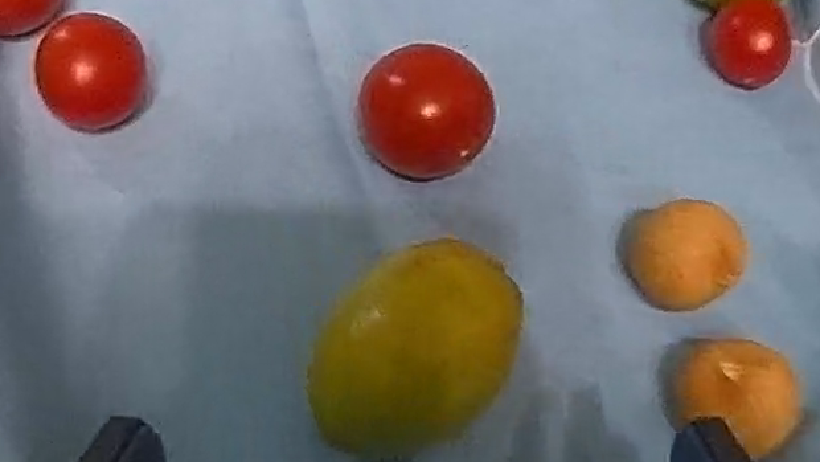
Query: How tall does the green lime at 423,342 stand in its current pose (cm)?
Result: 3 centimetres
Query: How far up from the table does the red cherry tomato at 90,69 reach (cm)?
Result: 2 centimetres
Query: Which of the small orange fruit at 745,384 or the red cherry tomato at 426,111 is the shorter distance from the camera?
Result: the small orange fruit
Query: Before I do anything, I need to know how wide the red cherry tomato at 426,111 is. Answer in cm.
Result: 3 centimetres
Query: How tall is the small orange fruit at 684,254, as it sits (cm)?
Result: 2 centimetres
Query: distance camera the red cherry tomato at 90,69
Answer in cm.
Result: 17 centimetres
